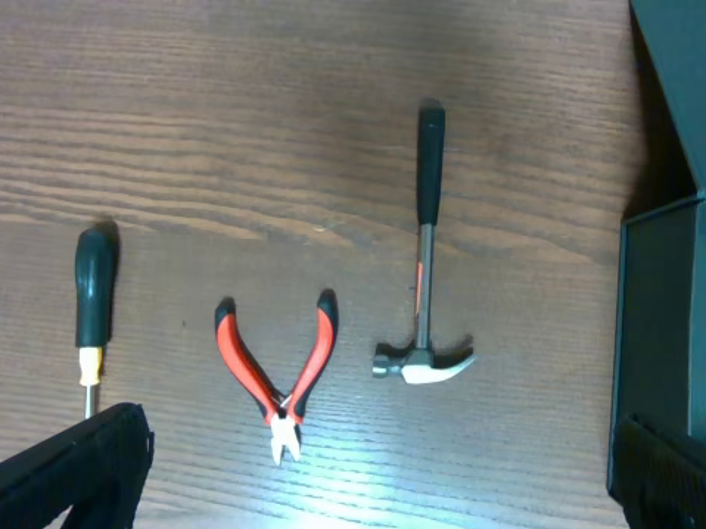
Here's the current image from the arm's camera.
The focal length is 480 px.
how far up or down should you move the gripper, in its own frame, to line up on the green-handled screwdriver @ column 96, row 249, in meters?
0.052 m down
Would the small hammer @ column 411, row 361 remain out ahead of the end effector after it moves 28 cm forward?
no
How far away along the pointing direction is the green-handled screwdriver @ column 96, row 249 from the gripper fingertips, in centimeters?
approximately 20.6 cm
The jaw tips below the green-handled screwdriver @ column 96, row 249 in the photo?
yes
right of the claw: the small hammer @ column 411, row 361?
yes
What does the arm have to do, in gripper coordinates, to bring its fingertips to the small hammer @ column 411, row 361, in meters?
0.018 m to the right / 0.117 m down / 0.176 m forward
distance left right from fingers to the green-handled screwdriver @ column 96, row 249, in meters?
0.183 m to the left
